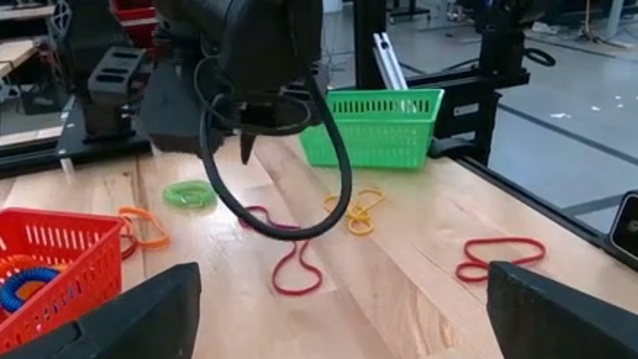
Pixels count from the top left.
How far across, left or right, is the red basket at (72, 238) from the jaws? 7.2 inches to the left
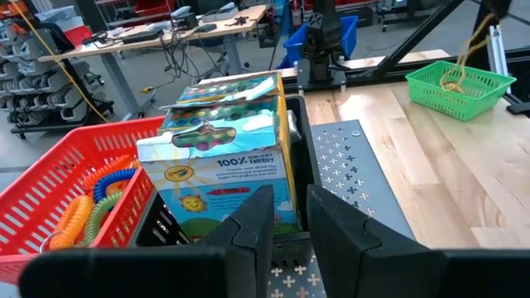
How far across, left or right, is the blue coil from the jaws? 5.6 inches to the left
